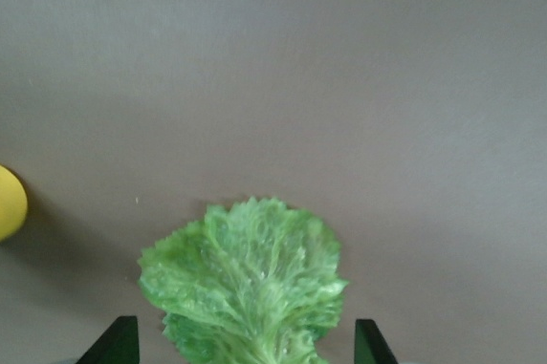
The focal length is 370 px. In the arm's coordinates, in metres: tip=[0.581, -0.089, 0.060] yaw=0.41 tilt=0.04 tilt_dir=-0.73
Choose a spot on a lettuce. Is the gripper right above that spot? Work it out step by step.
Lettuce: pixel (247, 286)
Spot straight below the gripper: (252, 288)
Error right in the image ≈ -0.003 m
Error up in the image ≈ 0.001 m
Image right, in the arm's axes = (cos(yaw), sin(yaw)) = (cos(0.41), sin(0.41)) = (0.917, 0.399)
Image up, in the arm's axes = (-sin(yaw), cos(yaw)) = (-0.399, 0.917)
Move = error right * image right + error up * image up = -0.003 * (0.917, 0.399) + 0.001 * (-0.399, 0.917) = (-0.003, 0.000) m
New position = tip + move = (0.581, -0.089) + (-0.003, 0.000) = (0.578, -0.089) m
Length of the move = sqrt((-0.003)^2 + 0.000^2) = 0.003 m
Lined up (within 0.02 m)? 0.003 < 0.02, so yes
